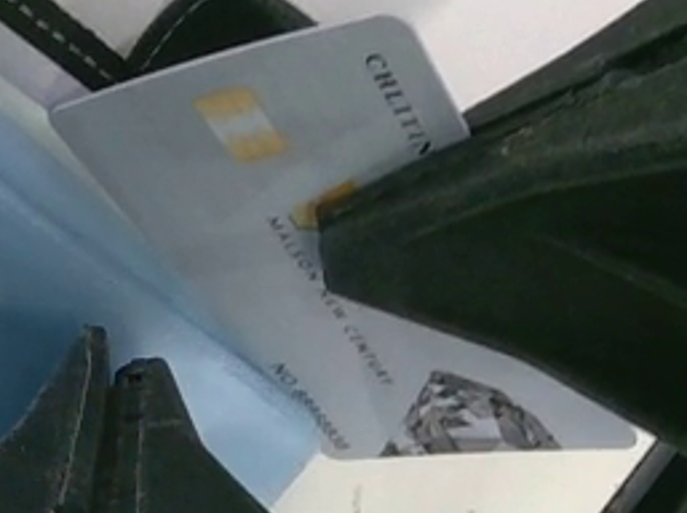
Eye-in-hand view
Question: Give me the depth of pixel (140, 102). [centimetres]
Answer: 13.4 cm.

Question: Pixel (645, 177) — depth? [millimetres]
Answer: 105 mm.

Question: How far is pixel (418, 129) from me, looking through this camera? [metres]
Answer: 0.125 m.

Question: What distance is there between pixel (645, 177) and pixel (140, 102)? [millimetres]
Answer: 63 mm.

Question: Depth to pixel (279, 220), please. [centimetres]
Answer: 14.4 cm.

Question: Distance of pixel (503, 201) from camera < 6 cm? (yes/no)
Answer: No.

